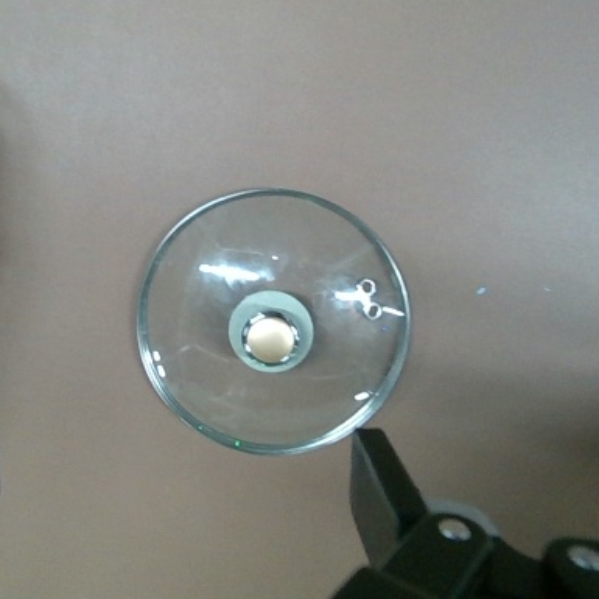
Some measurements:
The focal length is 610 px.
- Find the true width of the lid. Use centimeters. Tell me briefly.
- The lid: about 24.1 centimeters.
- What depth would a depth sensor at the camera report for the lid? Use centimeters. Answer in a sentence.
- The camera is 48.0 centimeters from the lid.
